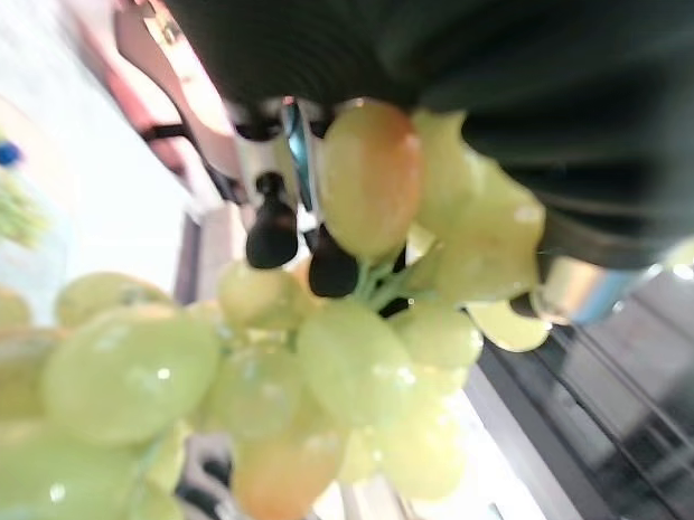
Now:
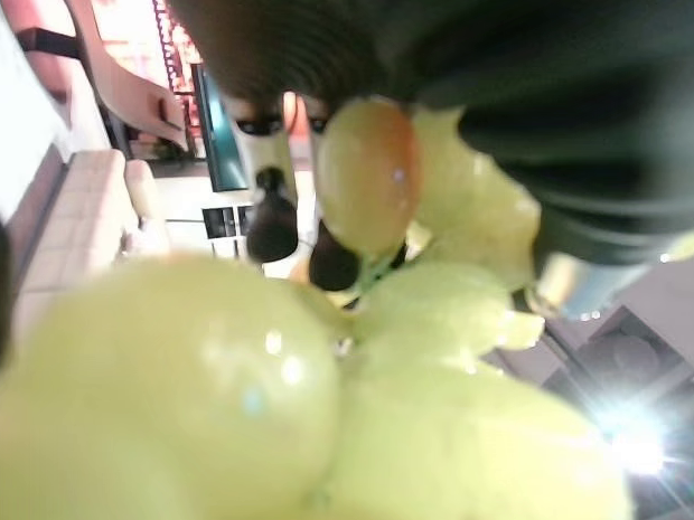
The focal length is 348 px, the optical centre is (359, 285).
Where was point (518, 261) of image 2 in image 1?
moved
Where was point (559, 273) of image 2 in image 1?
on the gripper
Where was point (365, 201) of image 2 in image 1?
moved
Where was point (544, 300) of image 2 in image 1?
on the gripper
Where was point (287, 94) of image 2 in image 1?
on the gripper
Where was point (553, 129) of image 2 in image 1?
on the gripper
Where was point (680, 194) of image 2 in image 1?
on the gripper
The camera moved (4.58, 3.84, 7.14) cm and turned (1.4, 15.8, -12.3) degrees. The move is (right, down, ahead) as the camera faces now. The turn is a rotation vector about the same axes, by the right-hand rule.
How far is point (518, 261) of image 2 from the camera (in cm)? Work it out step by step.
Same point in image 1: it moved, so can't triangulate
Depth ≈ 7.2 cm
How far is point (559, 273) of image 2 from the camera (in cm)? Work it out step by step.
Same point in image 1: it moves with the camera, so can't triangulate
Depth ≈ 6.3 cm
